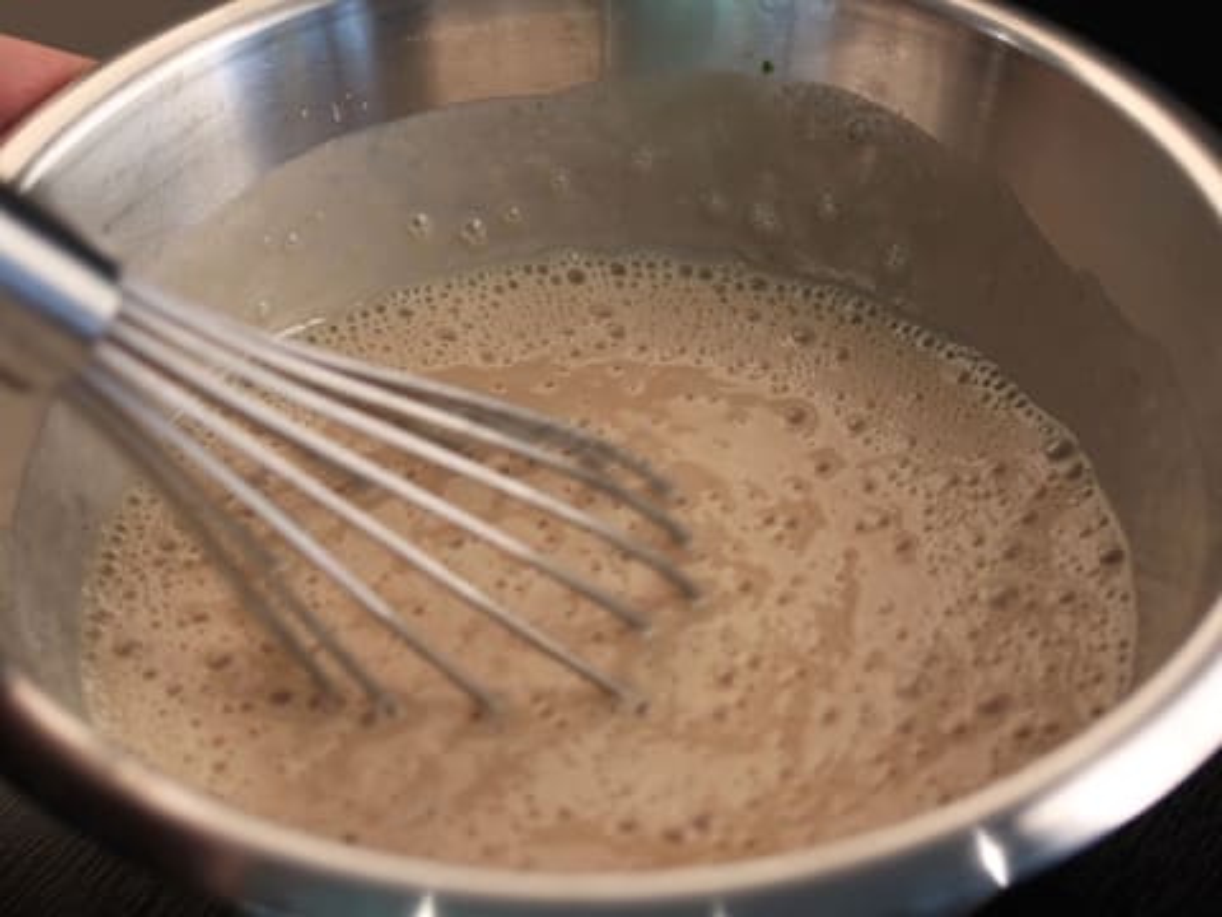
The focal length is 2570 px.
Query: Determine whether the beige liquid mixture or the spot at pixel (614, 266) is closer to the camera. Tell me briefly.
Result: It looks like the beige liquid mixture is nearer.
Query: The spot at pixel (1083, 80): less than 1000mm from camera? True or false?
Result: True
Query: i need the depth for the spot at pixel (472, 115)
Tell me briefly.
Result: Depth: 489mm.
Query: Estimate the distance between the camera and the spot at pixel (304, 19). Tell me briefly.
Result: Looks like 467mm.
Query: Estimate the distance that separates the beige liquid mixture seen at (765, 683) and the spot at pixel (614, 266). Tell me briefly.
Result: Straight line: 117mm.
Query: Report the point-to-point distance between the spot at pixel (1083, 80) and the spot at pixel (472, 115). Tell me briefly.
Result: 117mm
